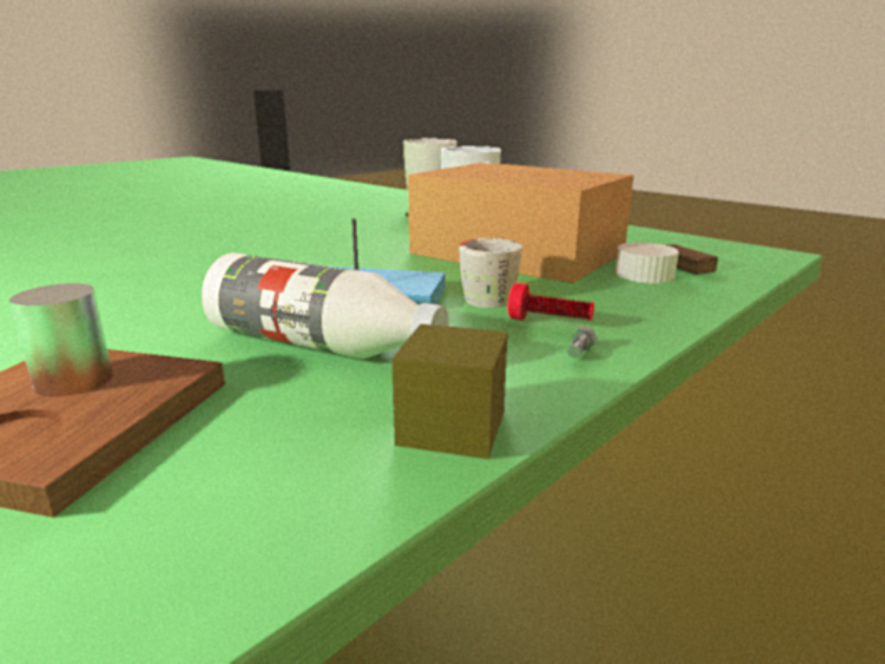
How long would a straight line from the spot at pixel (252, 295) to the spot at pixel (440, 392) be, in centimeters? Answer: 18.7
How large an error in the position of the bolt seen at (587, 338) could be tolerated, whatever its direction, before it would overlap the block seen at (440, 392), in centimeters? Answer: 9.0
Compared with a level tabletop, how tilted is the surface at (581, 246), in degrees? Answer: 90
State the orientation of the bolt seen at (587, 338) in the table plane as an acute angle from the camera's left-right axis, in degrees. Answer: 62
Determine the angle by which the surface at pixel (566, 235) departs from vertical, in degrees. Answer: 0
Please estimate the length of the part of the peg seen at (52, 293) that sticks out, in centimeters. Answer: 5.4
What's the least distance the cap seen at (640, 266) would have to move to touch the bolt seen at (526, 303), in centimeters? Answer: 14.3
